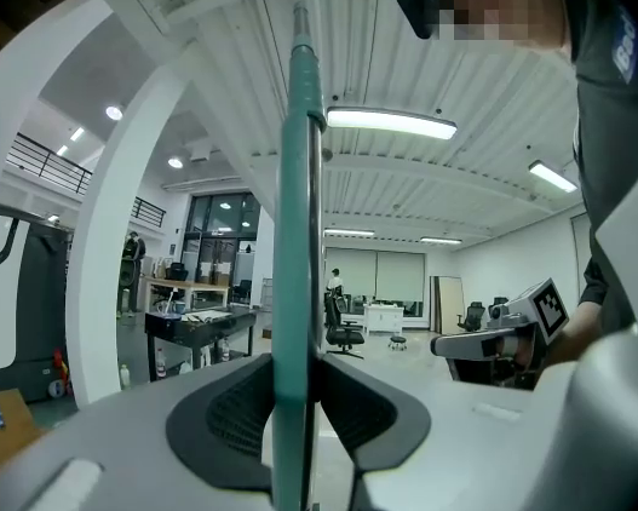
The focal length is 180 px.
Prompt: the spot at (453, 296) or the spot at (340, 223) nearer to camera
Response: the spot at (340, 223)

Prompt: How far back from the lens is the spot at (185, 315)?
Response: 1.04 m

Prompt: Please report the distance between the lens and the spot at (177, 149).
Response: 4.76 m

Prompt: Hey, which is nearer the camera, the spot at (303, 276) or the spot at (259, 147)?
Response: the spot at (303, 276)

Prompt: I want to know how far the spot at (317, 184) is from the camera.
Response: 0.10 m

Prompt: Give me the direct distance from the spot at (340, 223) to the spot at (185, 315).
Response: 3.69 m

